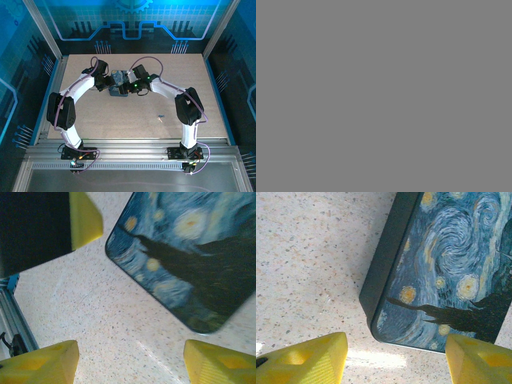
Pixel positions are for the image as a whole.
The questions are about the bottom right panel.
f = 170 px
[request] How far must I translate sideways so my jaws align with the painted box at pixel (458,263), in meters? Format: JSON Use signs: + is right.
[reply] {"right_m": 0.048}
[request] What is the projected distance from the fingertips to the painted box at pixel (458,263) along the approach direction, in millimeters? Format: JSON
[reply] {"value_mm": 56}
